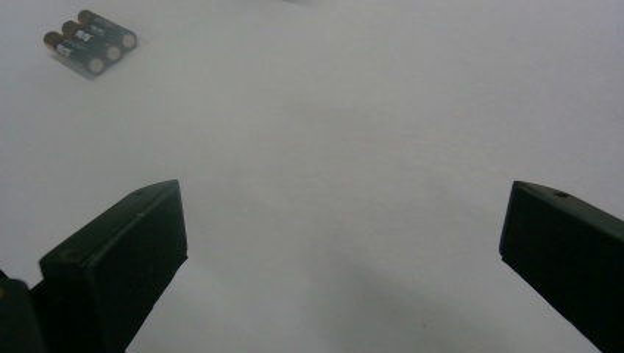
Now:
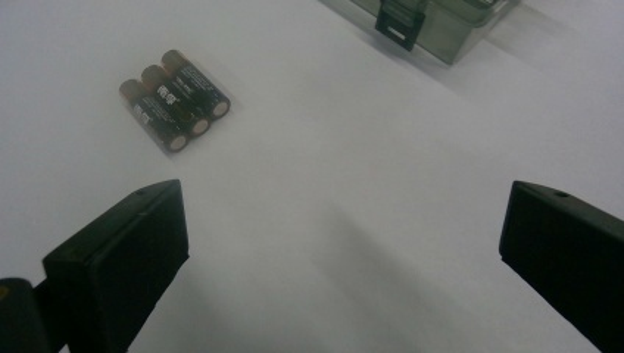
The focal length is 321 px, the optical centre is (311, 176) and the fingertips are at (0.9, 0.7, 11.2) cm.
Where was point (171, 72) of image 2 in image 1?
[86, 23]
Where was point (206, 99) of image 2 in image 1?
[115, 33]
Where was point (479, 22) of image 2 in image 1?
out of view
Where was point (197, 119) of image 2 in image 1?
[109, 46]
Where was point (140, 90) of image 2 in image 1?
[61, 37]
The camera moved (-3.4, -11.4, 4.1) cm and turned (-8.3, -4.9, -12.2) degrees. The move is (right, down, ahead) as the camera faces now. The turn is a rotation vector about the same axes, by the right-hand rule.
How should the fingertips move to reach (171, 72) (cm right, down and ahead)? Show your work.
Match in image 1: (86, 23)
Lens distortion: small
Without the rotation = (86, 23) rotated by (8.3, 4.9, 12.2) degrees = (149, -73)
Disparity in y = -73 - 72 = -145 px
Pixels from centre = -73 - 176 = -249 px
Depth = (focal length * move down - pixels from centre * move ahead) / disparity = (321 * (-11.4) - (-249) * 4.1) / (-145) = (-3659.4 - (-1020.9)) / (-145) = -2638.5 / (-145) = 18.2 cm
Right of the camera = (x - centre x) * depth / focal length = (171 - 311) * 18.2 / 321 = -7.9 cm
Down from the camera = (y - centre y) * depth / focal length = (72 - 176) * 18.2 / 321 = -5.9 cm
From the fingertips = (right, down, depth) - fingertips = (-7.9, -5.9, 18.2) - (0.9, 0.7, 11.2) = (-8.8, -6.6, 7.0) cm
If I closed now, would that point be between the fingertips? no
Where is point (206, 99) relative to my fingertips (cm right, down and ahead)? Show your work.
Match in image 1: (115, 33)
Lens distortion: small
Without the rotation = (115, 33) rotated by (8.3, 4.9, 12.2) degrees = (176, -57)
Disparity in y = -57 - 99 = -156 px
Pixels from centre = -57 - 176 = -233 px
Depth = (focal length * move down - pixels from centre * move ahead) / disparity = (321 * (-11.4) - (-233) * 4.1) / (-156) = (-3659.4 - (-955.3)) / (-156) = -2704.1 / (-156) = 17.3 cm
Right of the camera = (x - centre x) * depth / focal length = (206 - 311) * 17.3 / 321 = -5.7 cm
Down from the camera = (y - centre y) * depth / focal length = (99 - 176) * 17.3 / 321 = -4.1 cm
From the fingertips = (right, down, depth) - fingertips = (-5.7, -4.1, 17.3) - (0.9, 0.7, 11.2) = (-6.6, -4.8, 6.1) cm
If I closed now, would that point be between the fingertips? no
